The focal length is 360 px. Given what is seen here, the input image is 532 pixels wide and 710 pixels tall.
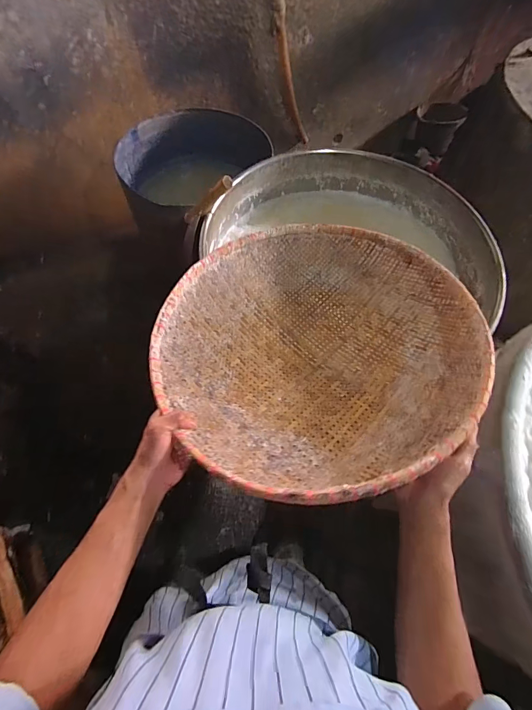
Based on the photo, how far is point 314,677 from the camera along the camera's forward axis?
0.281m

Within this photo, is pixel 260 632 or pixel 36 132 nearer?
pixel 260 632

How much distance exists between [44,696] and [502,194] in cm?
164.8

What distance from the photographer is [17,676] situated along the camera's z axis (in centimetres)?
35.7

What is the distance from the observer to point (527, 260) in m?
1.269

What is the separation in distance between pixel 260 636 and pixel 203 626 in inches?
2.30

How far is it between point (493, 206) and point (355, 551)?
132.1 centimetres

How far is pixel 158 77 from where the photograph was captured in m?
1.473

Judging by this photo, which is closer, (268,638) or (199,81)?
(268,638)

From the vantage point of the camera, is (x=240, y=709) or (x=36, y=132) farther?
(x=36, y=132)

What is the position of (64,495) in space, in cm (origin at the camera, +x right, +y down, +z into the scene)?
(-76.9, 53.1, 148.5)

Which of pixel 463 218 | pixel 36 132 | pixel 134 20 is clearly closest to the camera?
pixel 463 218

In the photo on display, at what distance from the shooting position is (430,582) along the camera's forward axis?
434mm

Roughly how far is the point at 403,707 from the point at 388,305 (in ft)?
1.890

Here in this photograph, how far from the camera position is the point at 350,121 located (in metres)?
2.033

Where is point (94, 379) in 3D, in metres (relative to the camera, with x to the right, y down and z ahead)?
(-0.721, 0.096, 1.585)

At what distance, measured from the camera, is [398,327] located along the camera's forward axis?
676mm

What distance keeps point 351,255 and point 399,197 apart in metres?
0.543

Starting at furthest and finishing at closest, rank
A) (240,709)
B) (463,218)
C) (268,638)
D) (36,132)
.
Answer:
(36,132)
(463,218)
(268,638)
(240,709)

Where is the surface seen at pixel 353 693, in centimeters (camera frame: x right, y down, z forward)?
(6.2, 23.4, 27.0)

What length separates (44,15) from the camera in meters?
1.217

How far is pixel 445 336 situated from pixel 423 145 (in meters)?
2.101

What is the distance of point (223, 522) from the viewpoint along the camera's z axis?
136.6 cm
